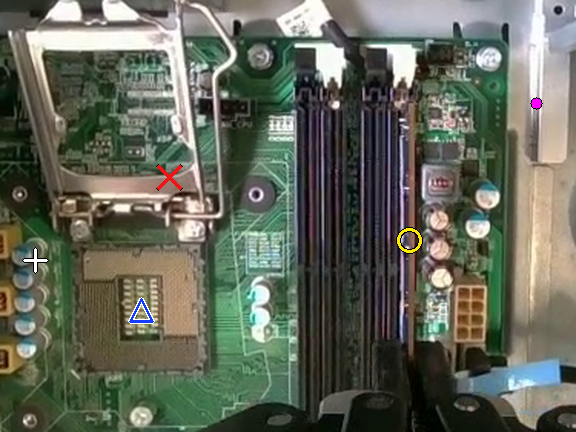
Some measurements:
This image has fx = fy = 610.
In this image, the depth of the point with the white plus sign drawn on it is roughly 204 mm.
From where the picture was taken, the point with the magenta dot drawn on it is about 191 mm away.
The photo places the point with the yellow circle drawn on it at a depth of 185 mm.
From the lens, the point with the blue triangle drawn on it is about 206 mm away.
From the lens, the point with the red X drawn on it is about 193 mm away.
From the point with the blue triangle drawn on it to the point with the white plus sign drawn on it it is 36 mm.
